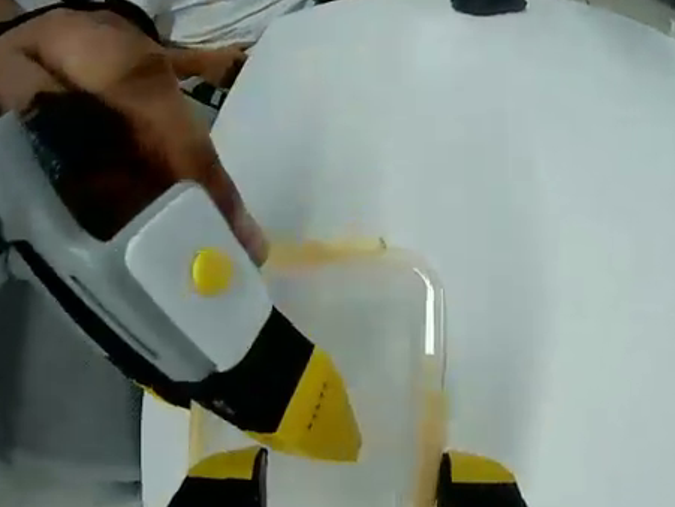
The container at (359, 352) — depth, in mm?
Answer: approximately 189 mm
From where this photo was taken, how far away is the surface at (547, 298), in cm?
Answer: approximately 16.1 cm
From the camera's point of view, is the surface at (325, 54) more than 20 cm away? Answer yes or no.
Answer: yes
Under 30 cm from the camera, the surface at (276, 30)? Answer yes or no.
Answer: no
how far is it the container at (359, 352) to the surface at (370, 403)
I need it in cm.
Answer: approximately 3.3 cm
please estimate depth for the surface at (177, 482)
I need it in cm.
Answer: approximately 19.7 cm
